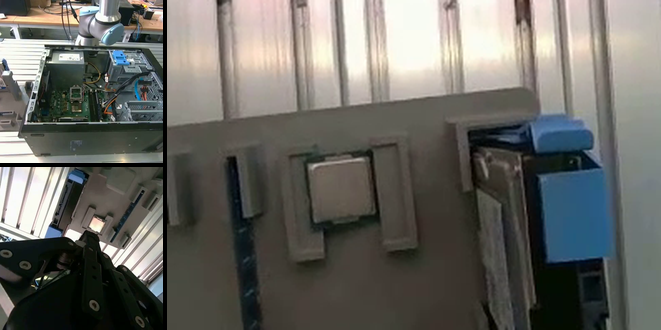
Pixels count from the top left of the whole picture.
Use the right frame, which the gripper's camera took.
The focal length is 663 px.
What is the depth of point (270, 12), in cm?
35.3
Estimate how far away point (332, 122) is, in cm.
34.4
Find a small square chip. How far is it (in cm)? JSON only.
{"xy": [341, 189], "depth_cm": 33.4}
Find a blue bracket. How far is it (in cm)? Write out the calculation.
Position in the image: (572, 211)
Edges: (534, 120), (578, 258)
Apparent size = sqrt((578 - 534)**2 + (258 - 120)**2) = 145 px
True size ~ 4.3 cm
Depth = focal length * true size / apparent size = 663 * 4.3 / 145 = 19.7 cm
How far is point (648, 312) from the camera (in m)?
0.355
